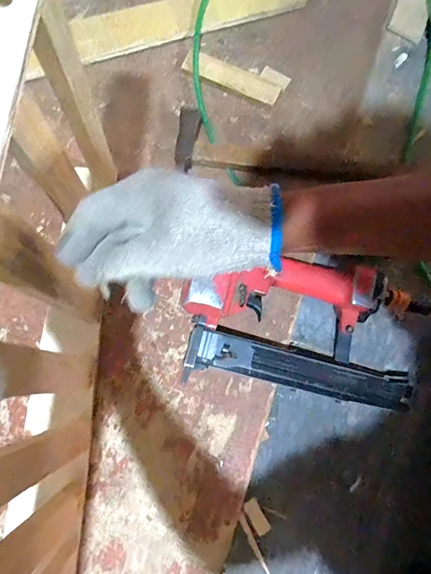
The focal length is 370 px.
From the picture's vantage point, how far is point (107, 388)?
0.470 meters

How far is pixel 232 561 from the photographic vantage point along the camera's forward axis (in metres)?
0.446

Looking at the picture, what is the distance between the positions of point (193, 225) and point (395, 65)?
23.22 inches

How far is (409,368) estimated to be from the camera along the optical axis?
494 millimetres

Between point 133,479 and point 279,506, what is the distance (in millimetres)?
188

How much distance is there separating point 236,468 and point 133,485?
0.128m

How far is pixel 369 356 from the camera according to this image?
0.501m

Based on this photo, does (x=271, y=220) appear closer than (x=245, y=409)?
Yes

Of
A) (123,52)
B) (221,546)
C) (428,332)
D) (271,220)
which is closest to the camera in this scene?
(271,220)

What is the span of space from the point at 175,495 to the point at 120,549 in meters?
0.087

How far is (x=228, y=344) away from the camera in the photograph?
1.501ft

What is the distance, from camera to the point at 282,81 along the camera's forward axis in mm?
560

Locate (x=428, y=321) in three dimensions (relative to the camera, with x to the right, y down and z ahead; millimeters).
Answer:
(288, 47, 495)

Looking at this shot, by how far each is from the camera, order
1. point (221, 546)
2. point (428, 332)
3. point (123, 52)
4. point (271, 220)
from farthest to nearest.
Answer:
point (123, 52), point (428, 332), point (221, 546), point (271, 220)

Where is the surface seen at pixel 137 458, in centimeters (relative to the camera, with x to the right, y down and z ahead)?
(-9.7, 21.5, 45.6)

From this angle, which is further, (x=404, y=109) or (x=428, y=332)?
(x=404, y=109)

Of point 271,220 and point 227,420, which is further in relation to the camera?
point 227,420

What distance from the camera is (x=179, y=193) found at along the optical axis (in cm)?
22.5

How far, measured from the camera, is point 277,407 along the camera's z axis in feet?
1.592

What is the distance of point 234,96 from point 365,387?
46.3 centimetres

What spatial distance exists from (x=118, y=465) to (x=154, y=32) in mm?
656

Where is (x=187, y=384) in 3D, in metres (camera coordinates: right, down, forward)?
(-0.036, 0.128, 0.477)

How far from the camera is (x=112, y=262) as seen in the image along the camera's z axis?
0.791 feet
